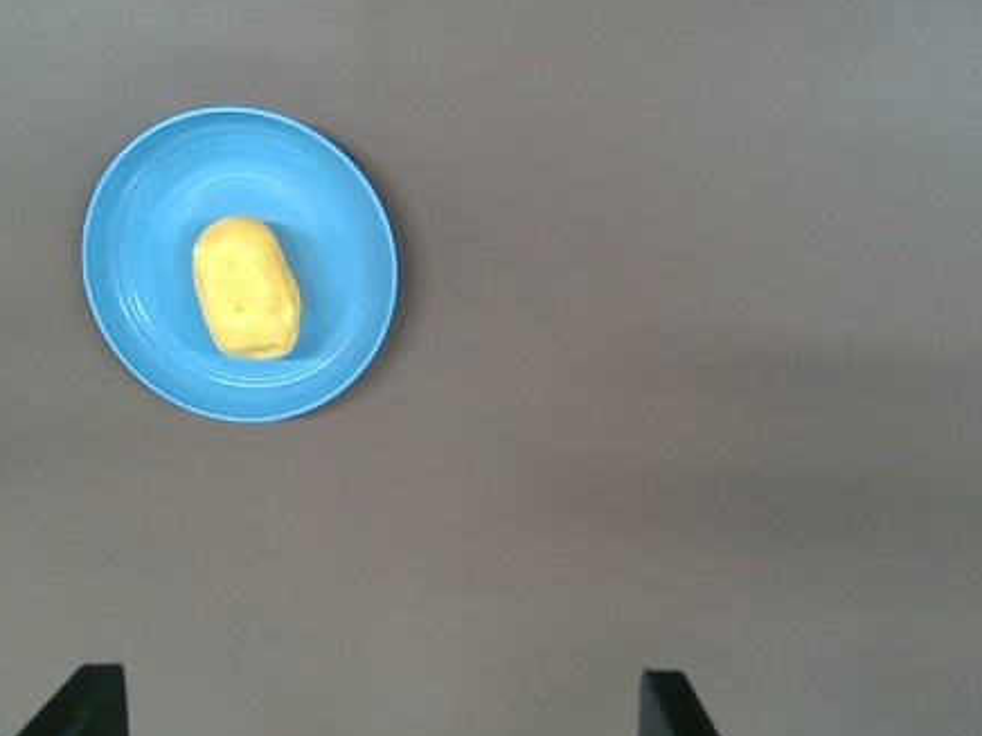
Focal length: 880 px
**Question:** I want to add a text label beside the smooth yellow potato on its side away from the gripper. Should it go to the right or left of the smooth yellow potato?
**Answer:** left

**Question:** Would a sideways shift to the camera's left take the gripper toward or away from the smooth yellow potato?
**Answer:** toward

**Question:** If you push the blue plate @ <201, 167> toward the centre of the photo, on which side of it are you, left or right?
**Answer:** left

